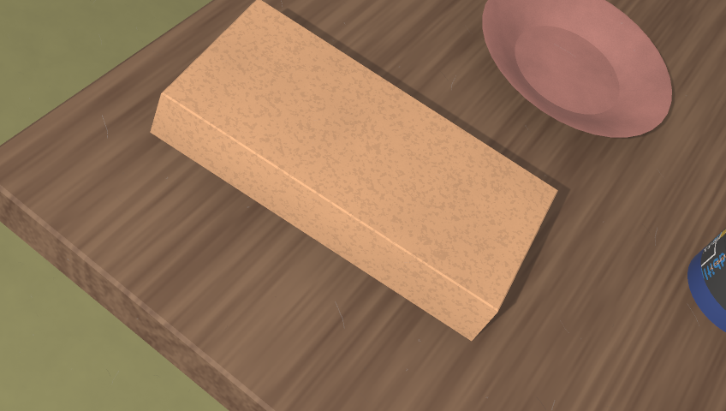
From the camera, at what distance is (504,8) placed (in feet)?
2.407

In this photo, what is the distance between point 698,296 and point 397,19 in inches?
10.82

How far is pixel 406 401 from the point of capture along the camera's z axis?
1.757 ft

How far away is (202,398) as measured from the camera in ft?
4.658

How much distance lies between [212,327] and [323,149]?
0.389 ft

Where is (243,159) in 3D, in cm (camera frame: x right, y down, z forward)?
(-6.6, -2.5, 55.8)

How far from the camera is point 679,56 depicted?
79.9 centimetres

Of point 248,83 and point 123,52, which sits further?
point 123,52

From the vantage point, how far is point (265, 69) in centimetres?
58.8

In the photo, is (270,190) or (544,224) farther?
(544,224)

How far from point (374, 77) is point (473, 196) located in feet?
0.317

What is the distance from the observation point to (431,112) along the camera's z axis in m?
0.615

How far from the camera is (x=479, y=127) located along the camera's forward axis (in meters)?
0.675

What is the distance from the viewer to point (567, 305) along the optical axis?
0.612 meters

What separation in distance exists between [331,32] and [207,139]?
0.157 m

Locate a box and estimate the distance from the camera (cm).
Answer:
(357, 165), 57.0 cm

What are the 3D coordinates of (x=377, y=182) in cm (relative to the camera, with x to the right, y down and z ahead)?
(0.8, -1.3, 56.8)

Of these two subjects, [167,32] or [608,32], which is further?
[608,32]
